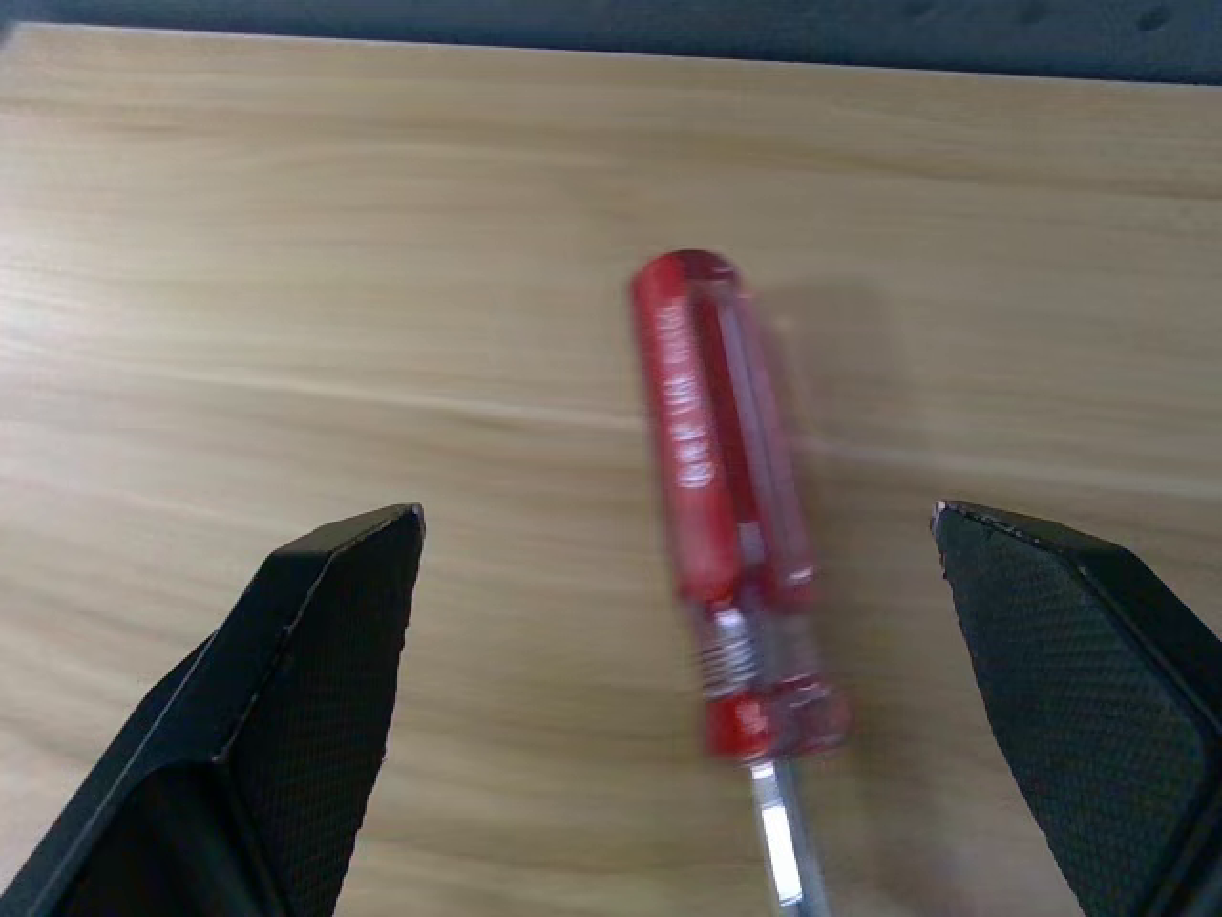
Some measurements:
[INFO] grip width for the handle: 0.024 meters
[INFO] the handle length estimate: 0.095 meters
